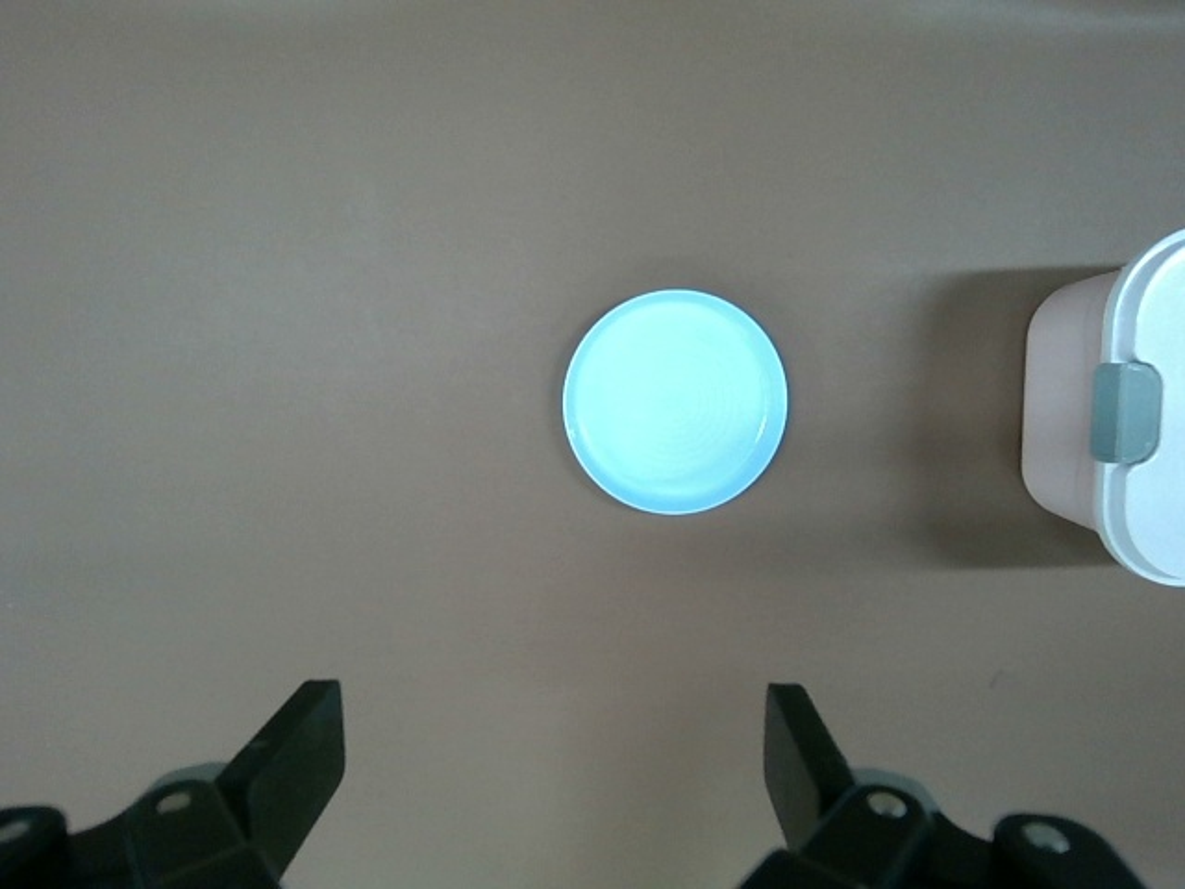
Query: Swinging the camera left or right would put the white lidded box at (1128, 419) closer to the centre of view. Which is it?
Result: right
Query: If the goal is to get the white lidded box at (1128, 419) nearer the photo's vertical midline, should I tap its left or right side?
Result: right
